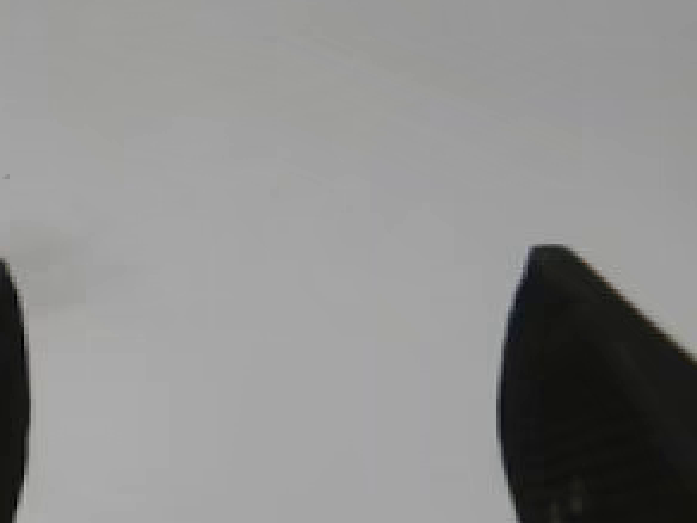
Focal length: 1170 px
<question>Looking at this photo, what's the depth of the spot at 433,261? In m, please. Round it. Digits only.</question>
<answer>0.38</answer>
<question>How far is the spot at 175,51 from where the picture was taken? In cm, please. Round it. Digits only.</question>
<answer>42</answer>
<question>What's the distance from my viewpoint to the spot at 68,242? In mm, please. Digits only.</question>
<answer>377</answer>
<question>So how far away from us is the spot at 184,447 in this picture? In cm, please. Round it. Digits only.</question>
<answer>35</answer>
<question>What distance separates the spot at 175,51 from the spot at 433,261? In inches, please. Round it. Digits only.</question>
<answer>5</answer>
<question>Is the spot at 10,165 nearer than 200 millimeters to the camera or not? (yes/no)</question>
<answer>no</answer>
